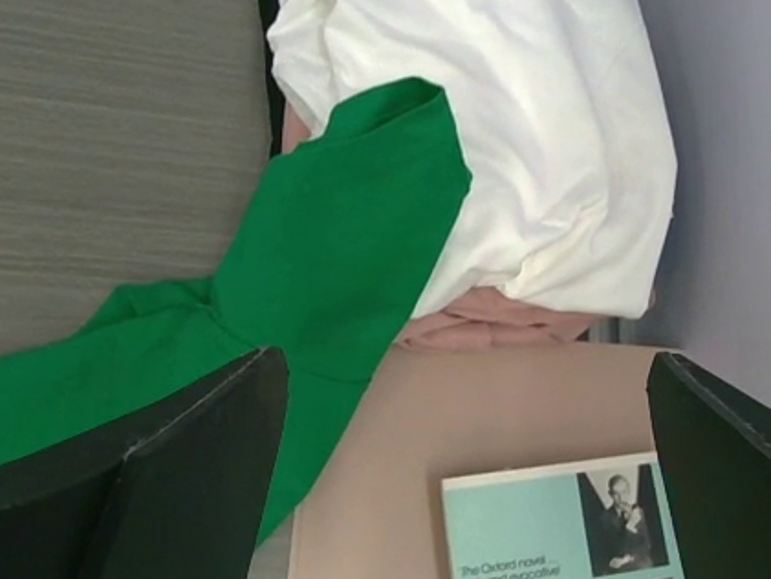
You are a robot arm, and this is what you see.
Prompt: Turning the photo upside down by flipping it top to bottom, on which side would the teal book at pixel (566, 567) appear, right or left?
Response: right

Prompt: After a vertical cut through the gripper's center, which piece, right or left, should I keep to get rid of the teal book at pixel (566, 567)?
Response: left

